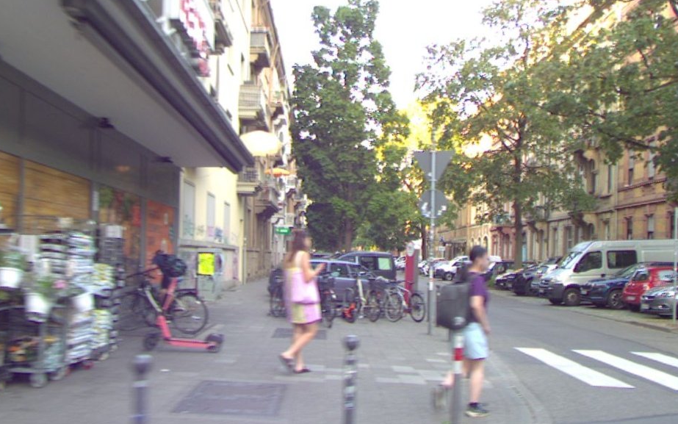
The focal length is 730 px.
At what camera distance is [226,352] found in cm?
1000

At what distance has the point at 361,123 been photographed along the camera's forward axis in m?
28.9

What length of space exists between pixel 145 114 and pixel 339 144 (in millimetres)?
18470

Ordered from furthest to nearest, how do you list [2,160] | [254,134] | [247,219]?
1. [247,219]
2. [254,134]
3. [2,160]

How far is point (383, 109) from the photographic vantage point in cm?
3094

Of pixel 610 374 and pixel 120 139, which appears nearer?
pixel 610 374

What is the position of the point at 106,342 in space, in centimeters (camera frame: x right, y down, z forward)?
(-299, 161, 910)

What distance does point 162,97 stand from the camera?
31.1 feet

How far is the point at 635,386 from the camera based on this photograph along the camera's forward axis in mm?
8850

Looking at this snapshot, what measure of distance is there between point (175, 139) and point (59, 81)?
16.1ft

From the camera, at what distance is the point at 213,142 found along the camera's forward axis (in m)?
13.6

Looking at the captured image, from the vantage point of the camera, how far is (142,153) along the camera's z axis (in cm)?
1455

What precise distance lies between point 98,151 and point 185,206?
26.0ft

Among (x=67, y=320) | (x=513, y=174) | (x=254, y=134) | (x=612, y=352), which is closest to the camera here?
(x=67, y=320)

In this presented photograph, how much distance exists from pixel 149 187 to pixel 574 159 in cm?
3224

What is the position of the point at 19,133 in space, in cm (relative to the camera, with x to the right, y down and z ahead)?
(-386, -92, 859)

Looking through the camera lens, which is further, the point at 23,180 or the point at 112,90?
the point at 112,90

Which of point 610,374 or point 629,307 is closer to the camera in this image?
point 610,374

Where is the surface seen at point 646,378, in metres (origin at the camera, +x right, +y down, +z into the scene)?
(3.91, 2.06, 9.58)

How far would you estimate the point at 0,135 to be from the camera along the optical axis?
26.3 feet

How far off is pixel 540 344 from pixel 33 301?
9255 mm

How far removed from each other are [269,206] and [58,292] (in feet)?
118

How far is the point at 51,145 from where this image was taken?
9.68m
